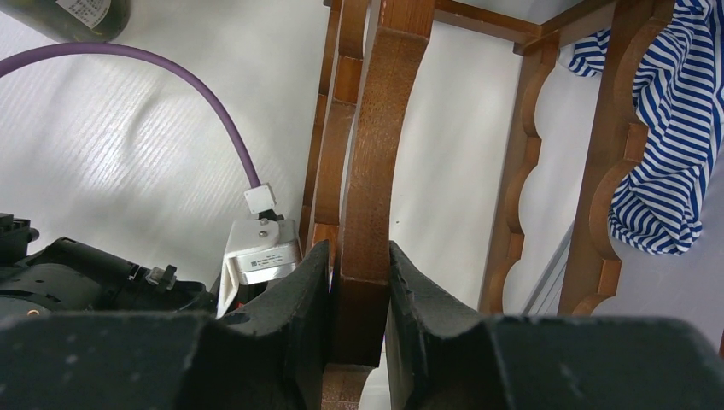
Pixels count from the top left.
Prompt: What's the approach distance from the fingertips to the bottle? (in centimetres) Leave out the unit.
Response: 18.6

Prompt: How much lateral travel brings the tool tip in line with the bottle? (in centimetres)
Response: left by 20.5

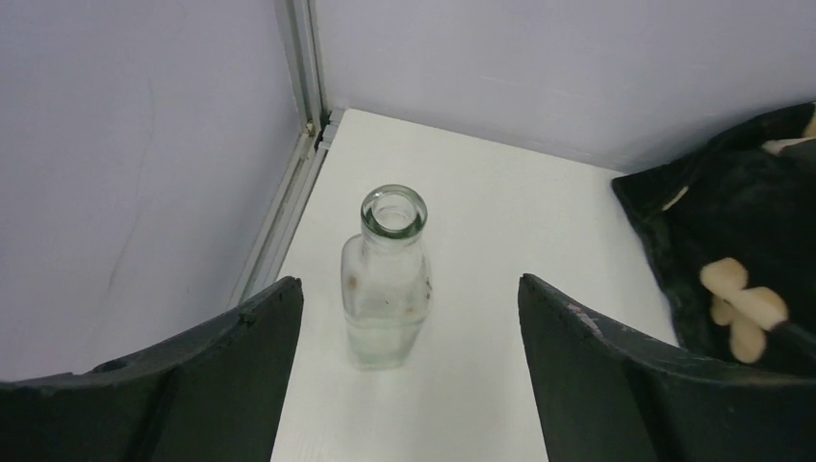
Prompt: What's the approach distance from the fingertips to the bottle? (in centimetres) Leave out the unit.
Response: 4.0

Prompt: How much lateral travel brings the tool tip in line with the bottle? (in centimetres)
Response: left by 1.4

